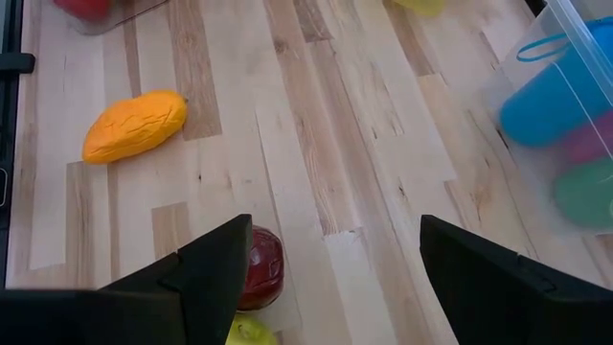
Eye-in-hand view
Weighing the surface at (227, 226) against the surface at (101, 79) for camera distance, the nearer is the surface at (227, 226).
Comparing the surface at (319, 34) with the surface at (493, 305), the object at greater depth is the surface at (319, 34).
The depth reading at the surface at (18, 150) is 35.1 cm.
